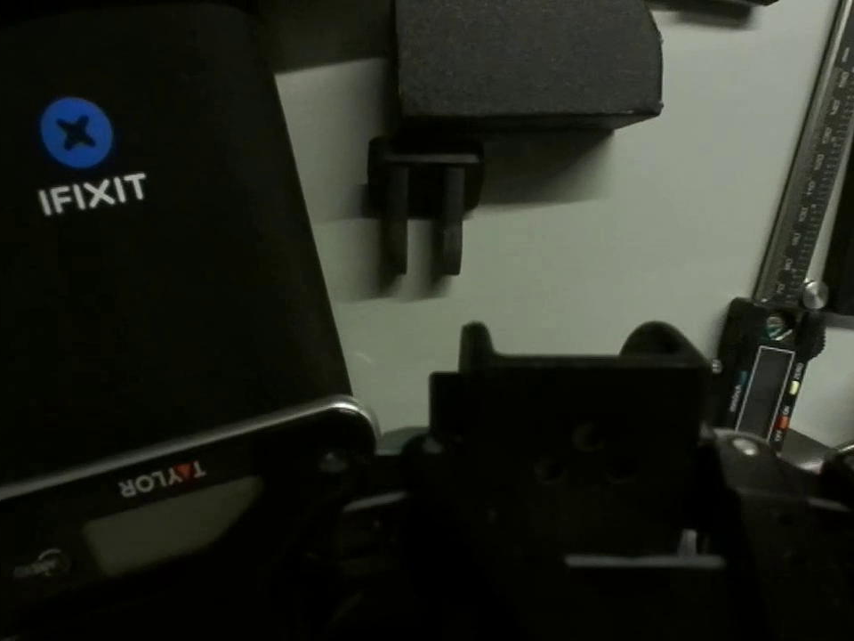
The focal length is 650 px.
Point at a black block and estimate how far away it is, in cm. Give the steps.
Pixel: (520, 63)
Opposite edges: (398, 64), (662, 64)
Apparent size = 662 - 398 = 264 px
Physical size ≈ 8.1 cm
Depth = focal length × physical size / apparent size = 650 × 8.1 / 264 = 19.9 cm
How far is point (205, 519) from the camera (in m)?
0.228
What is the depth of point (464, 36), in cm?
19.4
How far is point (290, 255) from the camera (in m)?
0.228
